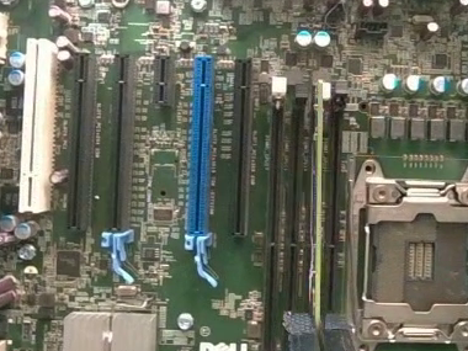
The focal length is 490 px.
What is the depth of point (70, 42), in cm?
24.7
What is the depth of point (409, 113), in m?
0.259
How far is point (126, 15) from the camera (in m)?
0.256
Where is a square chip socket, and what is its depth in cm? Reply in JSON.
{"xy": [423, 283], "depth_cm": 25.5}
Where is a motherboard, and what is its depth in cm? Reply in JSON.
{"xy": [221, 161], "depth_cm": 25.6}
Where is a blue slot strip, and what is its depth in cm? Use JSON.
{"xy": [198, 240], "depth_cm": 24.2}
